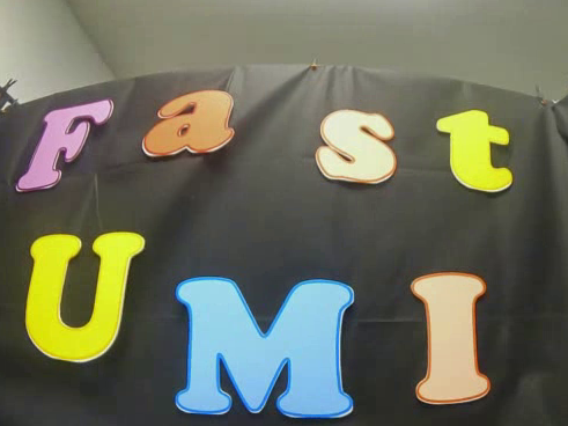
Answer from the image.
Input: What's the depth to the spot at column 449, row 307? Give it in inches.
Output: approx. 25.3 in
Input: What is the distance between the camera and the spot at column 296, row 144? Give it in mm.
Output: approx. 821 mm
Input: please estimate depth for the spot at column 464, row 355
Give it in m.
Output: approx. 0.595 m
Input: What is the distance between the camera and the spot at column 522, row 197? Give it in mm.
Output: approx. 755 mm
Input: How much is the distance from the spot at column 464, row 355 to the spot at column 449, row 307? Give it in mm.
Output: approx. 115 mm
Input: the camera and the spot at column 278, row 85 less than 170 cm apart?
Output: yes
